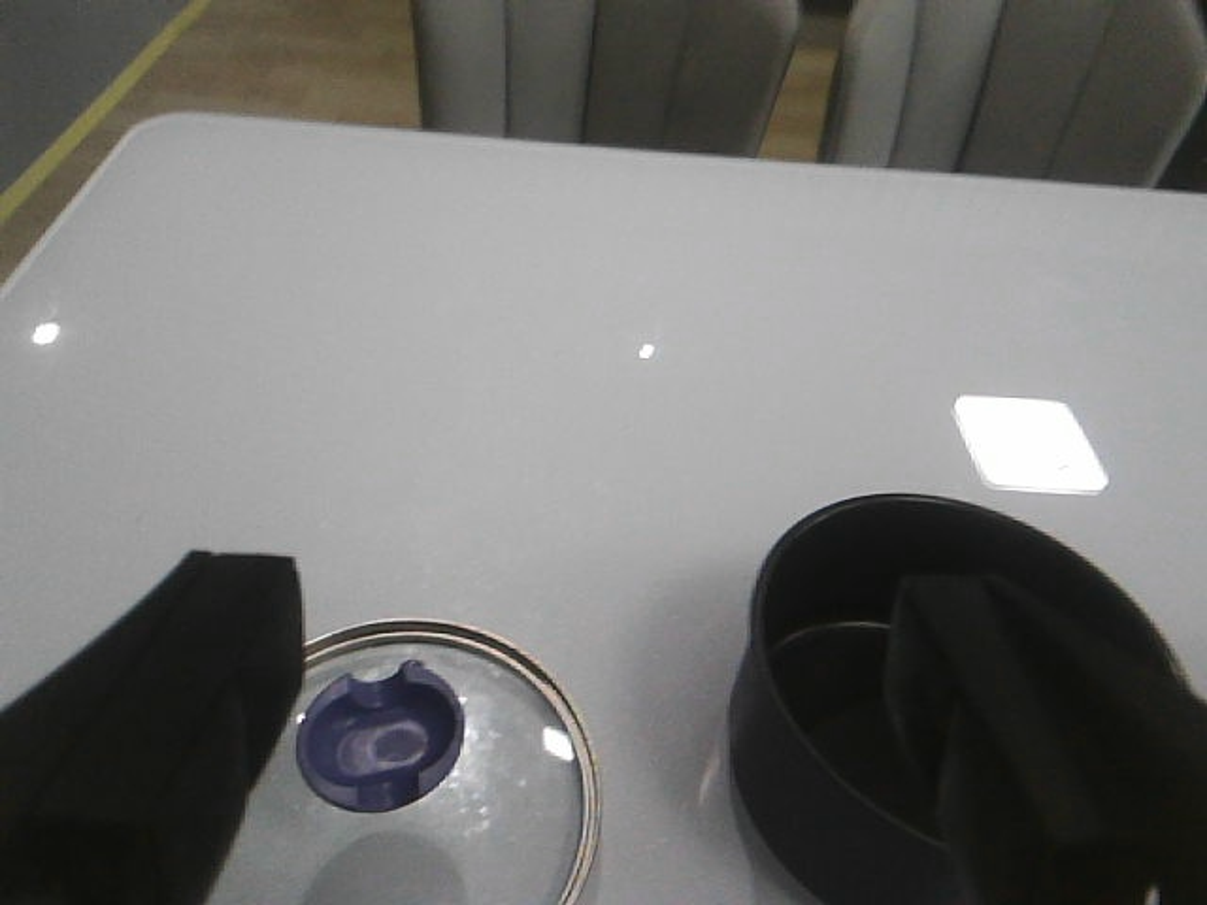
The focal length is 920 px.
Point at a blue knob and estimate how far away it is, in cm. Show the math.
Location: (374, 738)
Opposite edges: (297, 758), (463, 721)
Apparent size = √((463 − 297)² + (758 − 721)²) = 170 px
True size ≈ 6.0 cm
Depth = focal length × true size / apparent size = 920 × 6.0 / 170 = 32.5 cm
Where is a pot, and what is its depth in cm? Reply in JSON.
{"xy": [791, 792], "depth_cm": 34.5}
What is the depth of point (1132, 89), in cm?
119.4
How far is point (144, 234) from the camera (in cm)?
67.3
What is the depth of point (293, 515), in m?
0.493
